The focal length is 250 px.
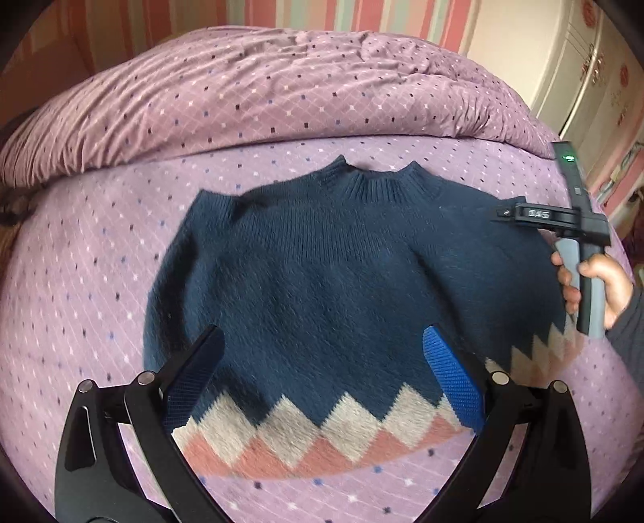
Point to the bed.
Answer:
(102, 248)

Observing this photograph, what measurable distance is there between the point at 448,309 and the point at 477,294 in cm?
4.5

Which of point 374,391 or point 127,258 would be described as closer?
point 374,391

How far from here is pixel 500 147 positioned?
1.606 ft

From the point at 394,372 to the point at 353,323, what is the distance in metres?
0.052

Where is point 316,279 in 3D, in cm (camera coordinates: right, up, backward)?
(-0.5, -1.8, -21.1)

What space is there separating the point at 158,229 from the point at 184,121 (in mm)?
182

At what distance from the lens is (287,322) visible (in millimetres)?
187

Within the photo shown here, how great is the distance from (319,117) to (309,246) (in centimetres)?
24.9

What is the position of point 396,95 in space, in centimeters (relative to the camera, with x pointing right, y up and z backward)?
(13.6, 29.6, -36.7)

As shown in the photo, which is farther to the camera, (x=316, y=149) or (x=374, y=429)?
(x=316, y=149)

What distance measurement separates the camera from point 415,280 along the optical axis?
0.680 ft

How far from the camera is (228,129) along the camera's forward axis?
33.5 centimetres

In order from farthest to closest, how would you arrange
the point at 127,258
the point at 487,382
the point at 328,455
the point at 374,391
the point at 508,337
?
1. the point at 127,258
2. the point at 508,337
3. the point at 374,391
4. the point at 328,455
5. the point at 487,382

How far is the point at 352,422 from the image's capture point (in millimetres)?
152

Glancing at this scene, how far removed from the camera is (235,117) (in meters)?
0.325

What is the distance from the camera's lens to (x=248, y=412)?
147 mm

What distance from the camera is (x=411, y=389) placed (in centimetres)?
16.5
